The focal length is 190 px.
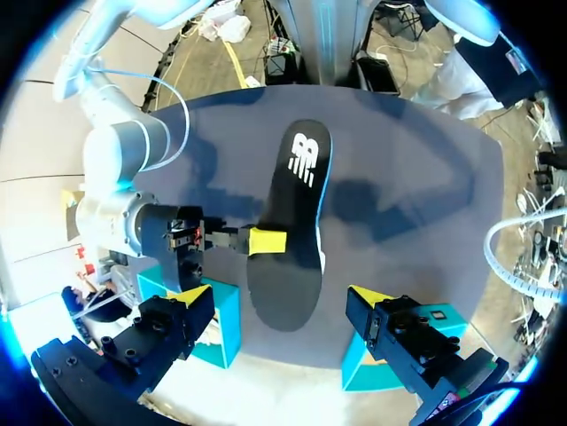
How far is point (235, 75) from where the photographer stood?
1.26m

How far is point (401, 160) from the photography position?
0.43 meters

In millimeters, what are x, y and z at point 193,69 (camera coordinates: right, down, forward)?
(-917, -1532, 1332)

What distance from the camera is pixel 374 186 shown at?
45.5 centimetres

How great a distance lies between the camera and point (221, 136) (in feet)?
1.74

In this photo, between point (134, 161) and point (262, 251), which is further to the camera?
point (134, 161)

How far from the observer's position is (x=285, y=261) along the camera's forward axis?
0.664ft

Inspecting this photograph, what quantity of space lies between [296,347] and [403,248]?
493 mm

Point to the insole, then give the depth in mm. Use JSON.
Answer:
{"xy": [292, 231], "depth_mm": 199}

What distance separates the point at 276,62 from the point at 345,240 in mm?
1145

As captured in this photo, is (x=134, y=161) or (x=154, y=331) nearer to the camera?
(x=154, y=331)

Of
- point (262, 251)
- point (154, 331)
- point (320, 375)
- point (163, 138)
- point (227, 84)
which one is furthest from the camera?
point (227, 84)

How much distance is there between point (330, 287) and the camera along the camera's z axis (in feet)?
1.67

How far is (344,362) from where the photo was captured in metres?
0.51

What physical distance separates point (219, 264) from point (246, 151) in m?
0.37

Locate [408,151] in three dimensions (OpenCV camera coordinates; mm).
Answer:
(360, -187, 419)

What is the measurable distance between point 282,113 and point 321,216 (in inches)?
12.49

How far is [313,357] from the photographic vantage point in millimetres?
551
